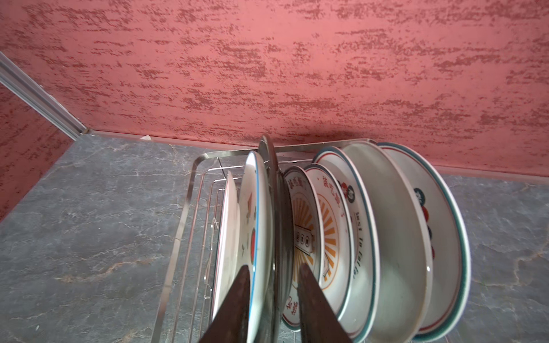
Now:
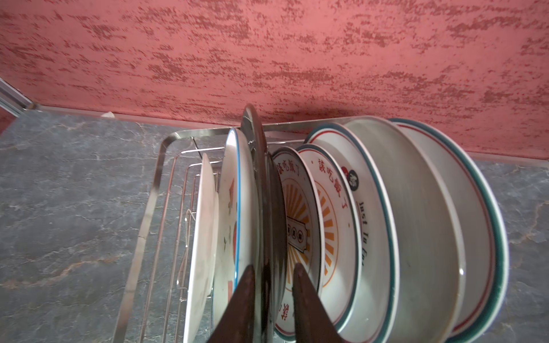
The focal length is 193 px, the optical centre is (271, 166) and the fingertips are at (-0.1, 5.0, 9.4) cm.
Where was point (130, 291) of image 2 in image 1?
[168, 286]
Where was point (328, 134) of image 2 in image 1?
[331, 155]
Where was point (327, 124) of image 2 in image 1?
[328, 148]
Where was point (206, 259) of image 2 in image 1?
[230, 257]
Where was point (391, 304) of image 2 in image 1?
[373, 296]
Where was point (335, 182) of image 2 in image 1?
[335, 195]
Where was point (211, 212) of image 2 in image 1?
[234, 219]
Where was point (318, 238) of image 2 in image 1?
[319, 241]
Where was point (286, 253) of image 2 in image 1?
[294, 255]
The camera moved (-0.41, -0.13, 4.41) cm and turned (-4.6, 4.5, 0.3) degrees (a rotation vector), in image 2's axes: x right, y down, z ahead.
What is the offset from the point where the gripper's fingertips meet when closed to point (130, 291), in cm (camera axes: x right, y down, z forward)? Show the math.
Same point in image 1: (168, 286)
Lens distortion: small
With the camera's turn undone = (168, 286) rotated by (4.6, -4.5, -0.3) degrees = (154, 271)
Parallax in x = 154 - 130 = 24 px
Pixels from centre = 154 - 271 = -117 px
Depth = (focal length * move right - pixels from centre * move ahead) / parallax = (193 * (-0.41) - (-117) * 4.41) / 24 = (-79.13 - (-515.97)) / 24 = 436.84 / 24 = 18.2 cm
Right of the camera ~ -13.3 cm
Down from the camera ~ 11.1 cm
From the fingertips = (right, down, depth) - fingertips = (-13.3, 11.1, 18.2) - (-0.1, 5.0, 9.4) = (-13.2, 6.1, 8.8) cm
Between the fingers? no
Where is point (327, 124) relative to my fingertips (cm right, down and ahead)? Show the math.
Same point in image 1: (328, 148)
Lens distortion: small, but non-square pixels can throw off triangulation
Depth ~ 18.9 cm
Right of the camera ~ 5.5 cm
Down from the camera ~ -3.9 cm
From the fingertips = (right, down, depth) - fingertips = (5.5, -3.9, 18.9) - (-0.1, 5.0, 9.4) = (5.6, -8.9, 9.5) cm
Between the fingers? no
